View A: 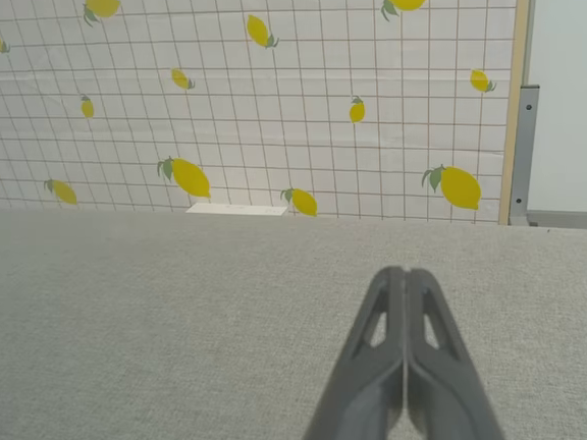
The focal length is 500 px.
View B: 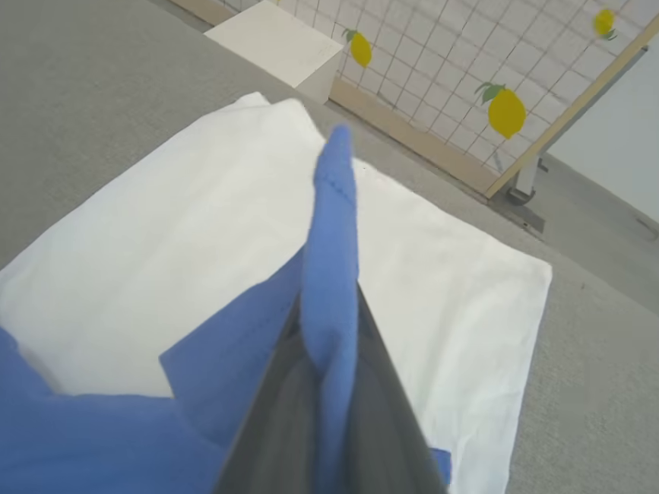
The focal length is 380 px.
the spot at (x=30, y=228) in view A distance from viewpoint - 0.608m
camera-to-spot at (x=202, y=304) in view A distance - 0.404m
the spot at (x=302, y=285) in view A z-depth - 0.411m
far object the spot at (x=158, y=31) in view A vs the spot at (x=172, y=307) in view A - The spot at (x=158, y=31) in view A
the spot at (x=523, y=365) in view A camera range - 0.294m
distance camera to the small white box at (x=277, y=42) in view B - 0.793m
